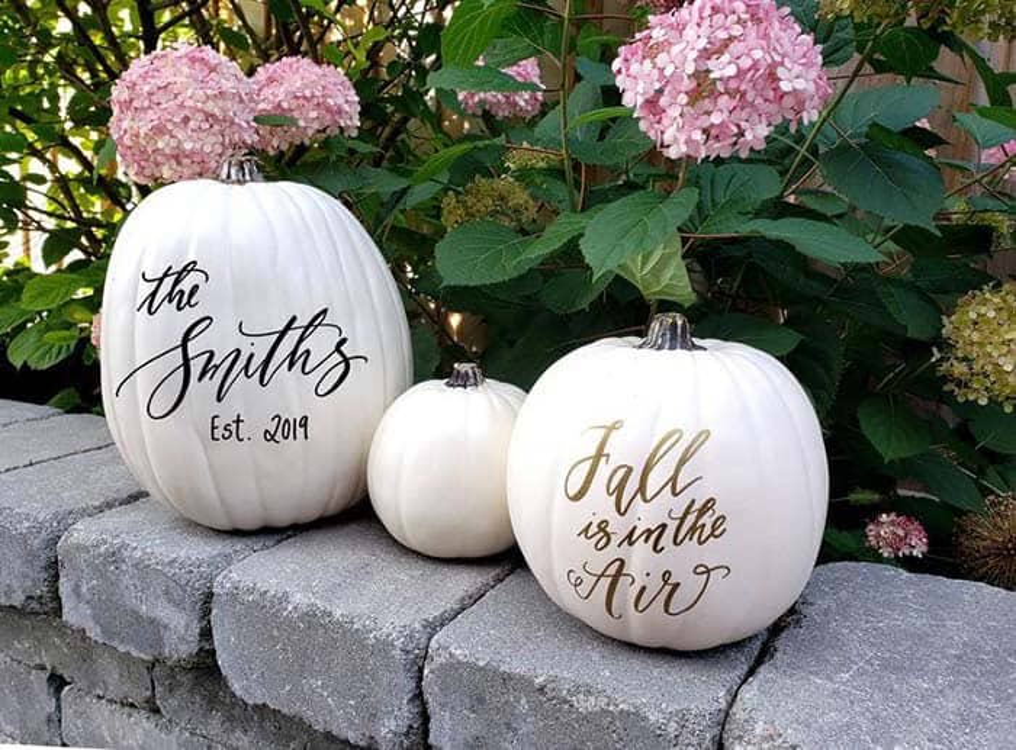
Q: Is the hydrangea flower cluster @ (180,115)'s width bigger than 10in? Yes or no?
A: No
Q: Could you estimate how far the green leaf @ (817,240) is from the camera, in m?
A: 1.131m
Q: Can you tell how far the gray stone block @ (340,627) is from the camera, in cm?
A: 113.3cm
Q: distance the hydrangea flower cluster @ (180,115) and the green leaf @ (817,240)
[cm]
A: 55.4cm
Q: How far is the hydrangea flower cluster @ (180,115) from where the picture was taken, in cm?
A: 130.1cm
